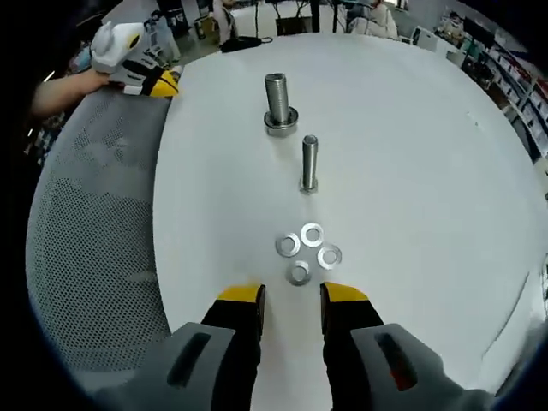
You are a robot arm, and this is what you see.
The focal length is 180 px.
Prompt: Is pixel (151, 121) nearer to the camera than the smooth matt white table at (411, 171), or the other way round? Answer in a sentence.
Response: Of the smooth matt white table at (411, 171) and pixel (151, 121), nearest the camera position is the smooth matt white table at (411, 171).

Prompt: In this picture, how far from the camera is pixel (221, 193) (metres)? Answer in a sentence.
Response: Pixel (221, 193) is at a depth of 0.160 m.

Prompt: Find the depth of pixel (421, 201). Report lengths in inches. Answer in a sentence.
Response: The camera is separated from pixel (421, 201) by 5.5 in.

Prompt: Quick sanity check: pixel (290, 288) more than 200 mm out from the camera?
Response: no

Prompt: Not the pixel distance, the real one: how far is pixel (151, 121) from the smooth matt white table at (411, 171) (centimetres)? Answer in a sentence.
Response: The straight-line distance between pixel (151, 121) and the smooth matt white table at (411, 171) is 38.7 cm.

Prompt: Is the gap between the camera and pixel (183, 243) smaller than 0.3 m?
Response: yes

